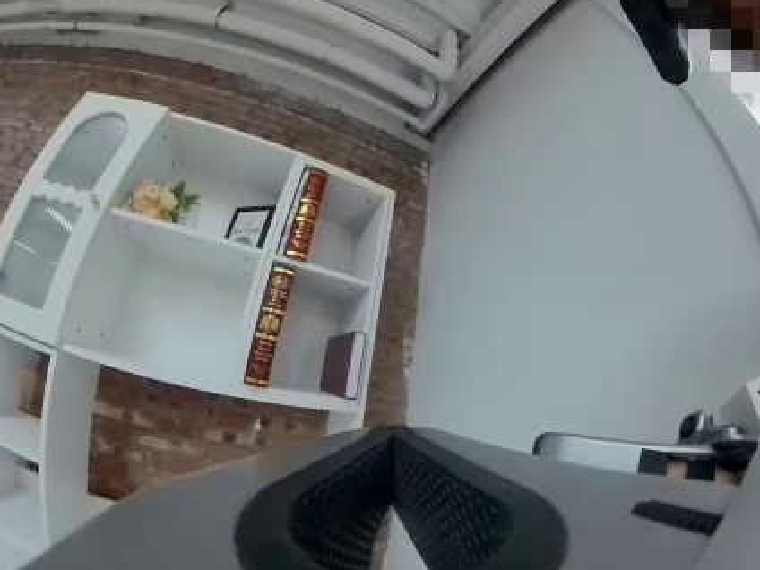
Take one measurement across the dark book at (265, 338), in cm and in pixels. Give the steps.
Physical span ≈ 26.4 cm
Edges: (254, 384), (283, 267)
Span in the image = √((283 - 254)² + (384 - 267)²) = 121 px
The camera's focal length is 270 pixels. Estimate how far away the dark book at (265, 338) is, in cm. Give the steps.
Distance = focal length × physical span / span in the image = 270 × 26.4 / 121 = 58.9 cm
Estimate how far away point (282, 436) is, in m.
0.779
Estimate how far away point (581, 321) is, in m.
0.533
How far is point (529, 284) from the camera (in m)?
0.687
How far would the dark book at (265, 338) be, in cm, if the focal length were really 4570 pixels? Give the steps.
Distance = focal length × physical span / span in the image = 4570 × 26.4 / 121 = 997.1 cm
